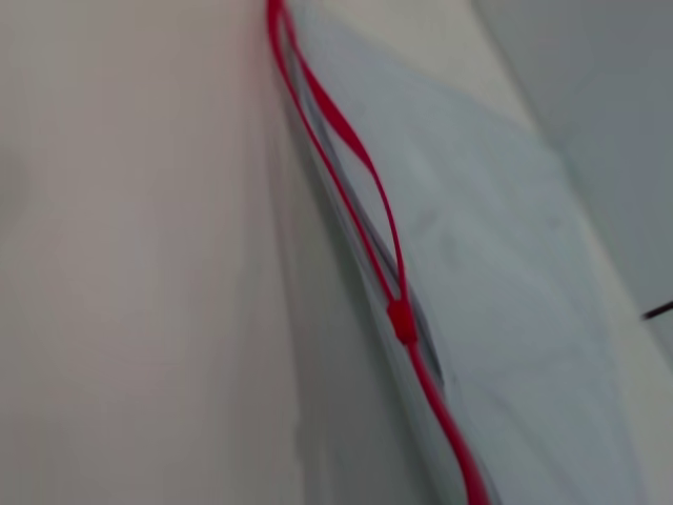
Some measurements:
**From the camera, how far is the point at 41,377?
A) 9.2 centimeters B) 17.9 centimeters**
B)

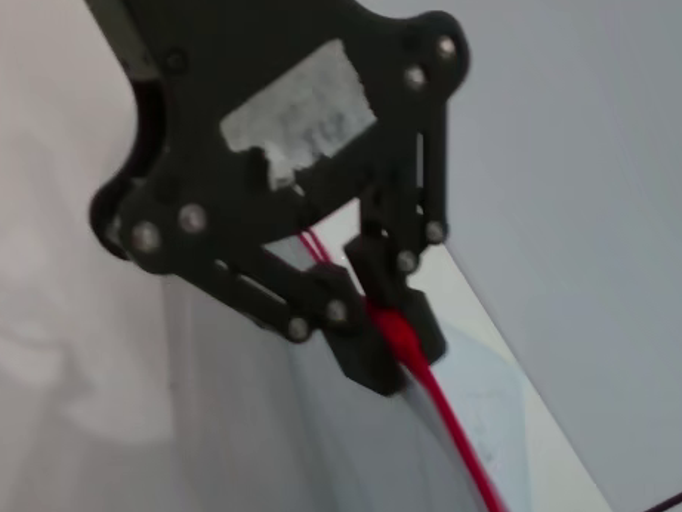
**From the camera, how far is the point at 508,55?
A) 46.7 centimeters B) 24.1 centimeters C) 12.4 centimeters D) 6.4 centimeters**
A)

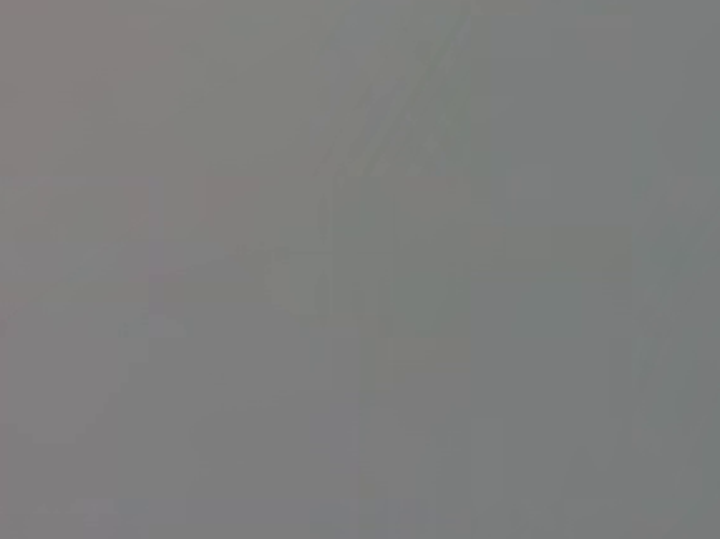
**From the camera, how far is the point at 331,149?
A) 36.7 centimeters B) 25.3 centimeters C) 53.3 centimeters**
A)

